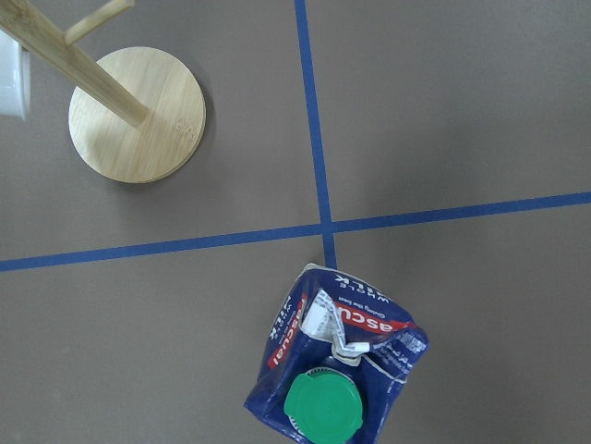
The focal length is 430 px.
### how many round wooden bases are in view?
There is one round wooden base.

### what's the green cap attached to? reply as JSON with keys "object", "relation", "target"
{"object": "green cap", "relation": "on", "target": "milk carton"}

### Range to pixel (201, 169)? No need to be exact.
40 cm

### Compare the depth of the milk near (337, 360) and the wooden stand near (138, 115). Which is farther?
the wooden stand

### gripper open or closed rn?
Can't tell, gripper not in view

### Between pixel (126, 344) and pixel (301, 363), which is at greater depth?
pixel (126, 344)

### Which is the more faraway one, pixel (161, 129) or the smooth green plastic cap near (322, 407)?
pixel (161, 129)

